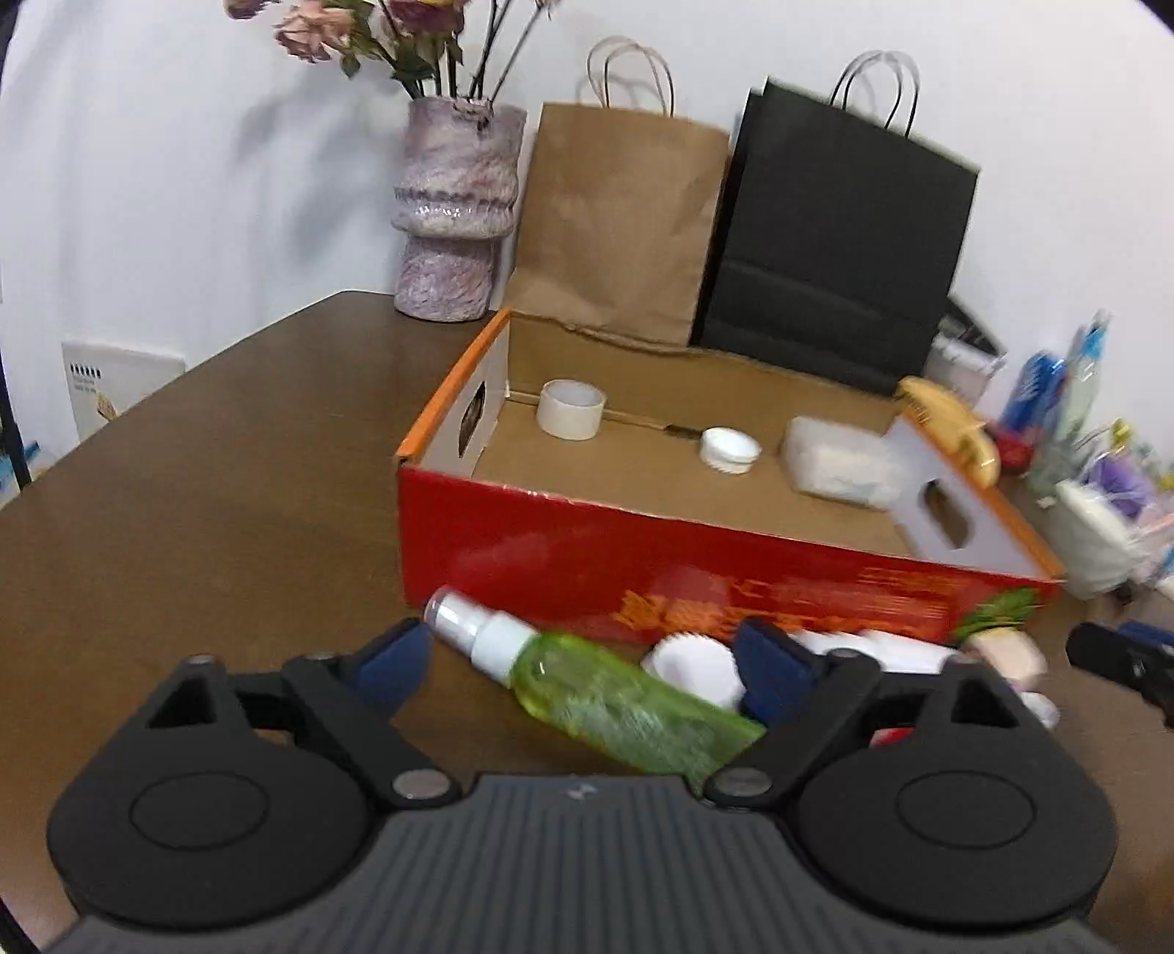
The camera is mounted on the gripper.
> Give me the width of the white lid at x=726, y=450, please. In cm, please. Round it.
4 centimetres
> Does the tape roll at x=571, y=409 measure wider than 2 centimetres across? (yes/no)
yes
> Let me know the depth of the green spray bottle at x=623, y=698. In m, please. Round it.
0.17 metres
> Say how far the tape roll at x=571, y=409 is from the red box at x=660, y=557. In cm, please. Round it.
19 centimetres
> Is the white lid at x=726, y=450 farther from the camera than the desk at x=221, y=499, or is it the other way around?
the white lid
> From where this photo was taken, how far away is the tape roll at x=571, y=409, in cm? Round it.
37 centimetres
